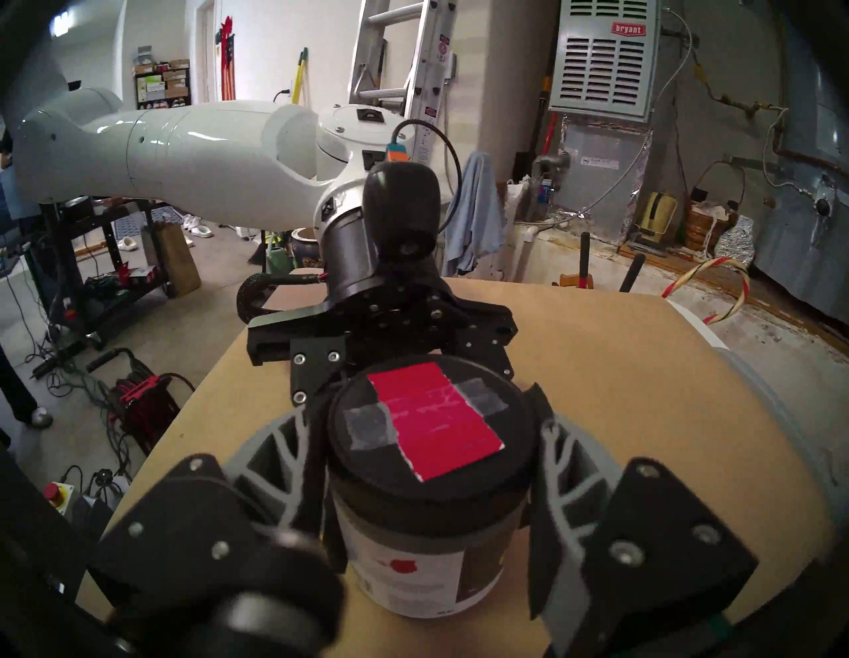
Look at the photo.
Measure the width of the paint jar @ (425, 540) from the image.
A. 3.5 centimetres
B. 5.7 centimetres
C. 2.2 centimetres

B.

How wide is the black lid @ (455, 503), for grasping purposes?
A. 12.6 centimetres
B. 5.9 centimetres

B.

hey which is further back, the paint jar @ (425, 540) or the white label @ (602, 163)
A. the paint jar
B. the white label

B.

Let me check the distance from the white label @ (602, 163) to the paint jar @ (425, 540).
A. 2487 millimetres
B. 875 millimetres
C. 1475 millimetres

C.

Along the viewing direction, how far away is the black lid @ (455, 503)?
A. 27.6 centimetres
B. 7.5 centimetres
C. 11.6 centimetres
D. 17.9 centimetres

B.

